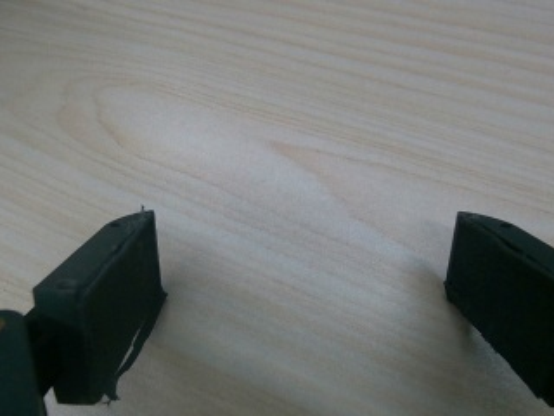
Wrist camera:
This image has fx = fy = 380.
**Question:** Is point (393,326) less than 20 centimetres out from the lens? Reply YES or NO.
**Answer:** YES

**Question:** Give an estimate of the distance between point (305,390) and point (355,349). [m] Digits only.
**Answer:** 0.016

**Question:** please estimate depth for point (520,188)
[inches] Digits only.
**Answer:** 4.7

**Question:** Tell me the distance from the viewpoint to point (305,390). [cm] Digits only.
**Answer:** 9.0

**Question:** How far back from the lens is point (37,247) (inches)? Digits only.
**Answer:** 4.3

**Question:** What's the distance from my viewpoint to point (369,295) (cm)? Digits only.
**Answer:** 10.2

